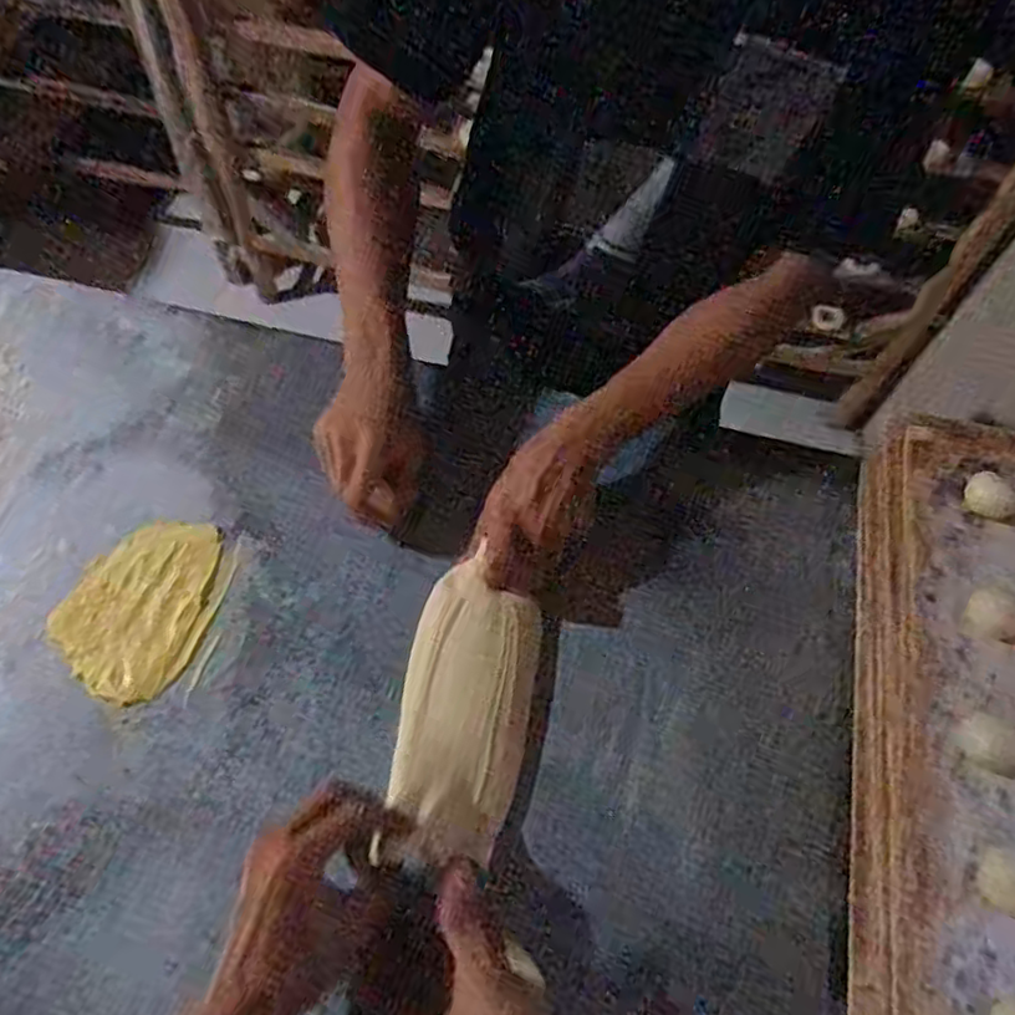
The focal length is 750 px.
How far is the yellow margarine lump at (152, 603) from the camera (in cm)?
55.6
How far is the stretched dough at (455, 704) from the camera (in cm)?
52.2
